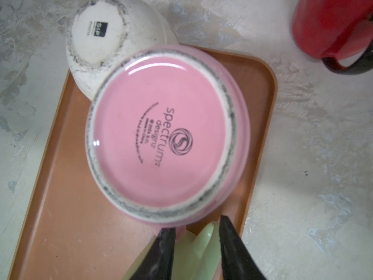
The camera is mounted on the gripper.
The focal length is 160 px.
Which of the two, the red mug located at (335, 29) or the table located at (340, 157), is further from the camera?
the table
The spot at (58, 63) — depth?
25.2 cm
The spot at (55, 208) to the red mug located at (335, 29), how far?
36.8 cm
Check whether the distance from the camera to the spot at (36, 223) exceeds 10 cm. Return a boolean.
true
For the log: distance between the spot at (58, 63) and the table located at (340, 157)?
38.8 cm
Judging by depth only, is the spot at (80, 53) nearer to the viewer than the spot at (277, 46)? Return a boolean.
true
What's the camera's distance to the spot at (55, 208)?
23.1 cm
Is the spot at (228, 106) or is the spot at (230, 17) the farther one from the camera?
the spot at (230, 17)
